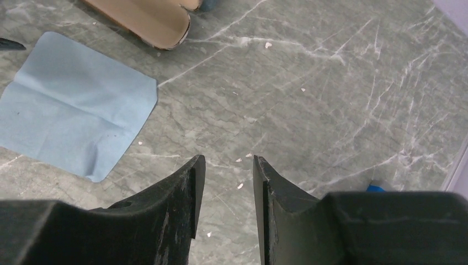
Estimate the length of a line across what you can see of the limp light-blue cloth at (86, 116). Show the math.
Physical size ≈ 13.7 cm
Endpoints: (13, 81), (133, 139)
Size in the image = √((133 − 13)² + (139 − 81)²) = 133 px
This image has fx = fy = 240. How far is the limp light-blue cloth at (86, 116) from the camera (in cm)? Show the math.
Depth = focal length × physical size / size in the image = 240 × 13.7 / 133 = 24.7 cm
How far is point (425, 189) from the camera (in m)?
0.357
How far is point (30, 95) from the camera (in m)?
0.255
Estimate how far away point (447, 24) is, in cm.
39.4
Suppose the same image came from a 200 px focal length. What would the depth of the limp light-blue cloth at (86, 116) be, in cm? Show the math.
Depth = focal length × physical size / size in the image = 200 × 13.7 / 133 = 20.6 cm
